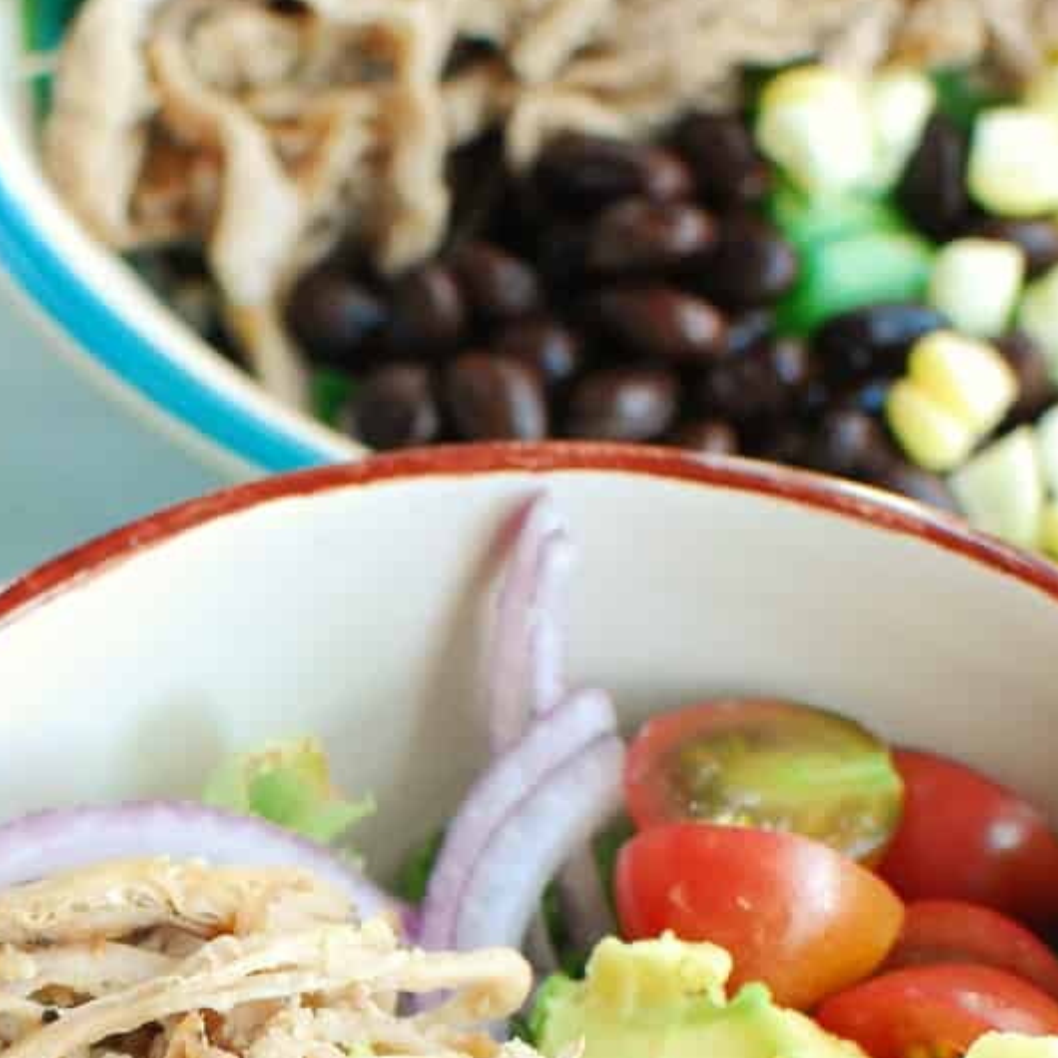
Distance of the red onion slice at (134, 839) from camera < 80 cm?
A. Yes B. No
A
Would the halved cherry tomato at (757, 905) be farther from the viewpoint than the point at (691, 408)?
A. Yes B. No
B
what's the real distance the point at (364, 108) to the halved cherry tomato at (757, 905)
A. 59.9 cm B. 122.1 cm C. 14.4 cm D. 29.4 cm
C
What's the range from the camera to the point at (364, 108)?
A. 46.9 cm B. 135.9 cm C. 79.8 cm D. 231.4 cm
A
